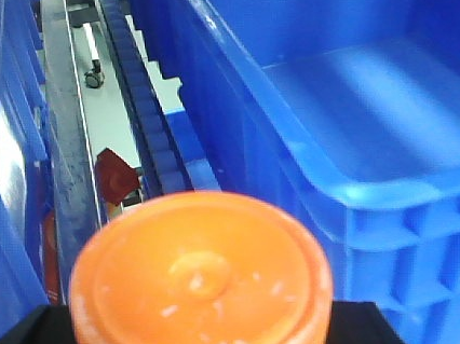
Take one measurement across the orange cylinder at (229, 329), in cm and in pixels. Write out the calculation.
Real size ≈ 4.2 cm
Edges: (75, 329), (328, 329)
Size in pixels = 328 - 75 = 253 px
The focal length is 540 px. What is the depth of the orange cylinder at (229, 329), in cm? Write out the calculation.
Depth = focal length × real size / size in pixels = 540 × 4.2 / 253 = 9.0 cm
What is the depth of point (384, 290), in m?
0.270
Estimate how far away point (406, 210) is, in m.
0.235
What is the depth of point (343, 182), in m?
0.226
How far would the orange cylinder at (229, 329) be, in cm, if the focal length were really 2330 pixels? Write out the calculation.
Depth = focal length × real size / size in pixels = 2330 × 4.2 / 253 = 38.7 cm
